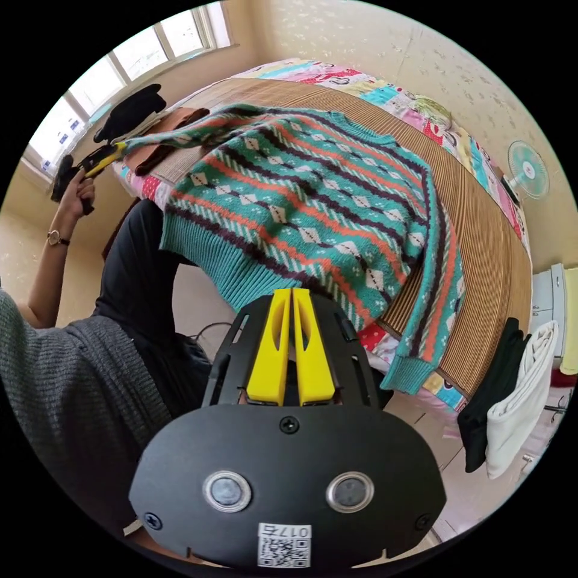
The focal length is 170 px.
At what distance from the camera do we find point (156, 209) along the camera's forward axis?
1.205 feet

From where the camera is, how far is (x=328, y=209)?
0.323 m

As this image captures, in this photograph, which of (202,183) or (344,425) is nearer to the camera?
(344,425)

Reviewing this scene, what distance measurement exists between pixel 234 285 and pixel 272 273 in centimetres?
7.8

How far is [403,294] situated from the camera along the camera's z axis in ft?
1.029

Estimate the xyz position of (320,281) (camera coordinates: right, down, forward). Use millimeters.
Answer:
(56, -25, 289)

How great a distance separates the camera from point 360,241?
29.9 centimetres

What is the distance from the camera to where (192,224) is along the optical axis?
0.329 meters

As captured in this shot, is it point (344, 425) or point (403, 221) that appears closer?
point (344, 425)

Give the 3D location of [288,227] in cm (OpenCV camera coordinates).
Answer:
(0.1, -13.5, 31.8)

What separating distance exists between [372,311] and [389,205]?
0.251 meters

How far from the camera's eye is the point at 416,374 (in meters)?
0.280

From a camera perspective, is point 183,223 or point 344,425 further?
point 183,223

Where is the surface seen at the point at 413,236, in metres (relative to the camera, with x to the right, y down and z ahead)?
(0.288, -0.136, 0.309)

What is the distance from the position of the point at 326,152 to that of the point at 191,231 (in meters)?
0.400

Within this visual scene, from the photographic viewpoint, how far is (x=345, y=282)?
0.967 ft

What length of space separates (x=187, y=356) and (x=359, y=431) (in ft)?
1.515

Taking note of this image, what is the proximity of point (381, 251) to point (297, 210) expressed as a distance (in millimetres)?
189

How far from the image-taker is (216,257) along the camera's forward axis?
332 mm

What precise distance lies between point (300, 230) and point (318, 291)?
0.125m

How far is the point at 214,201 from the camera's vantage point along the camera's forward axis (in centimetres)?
31.5
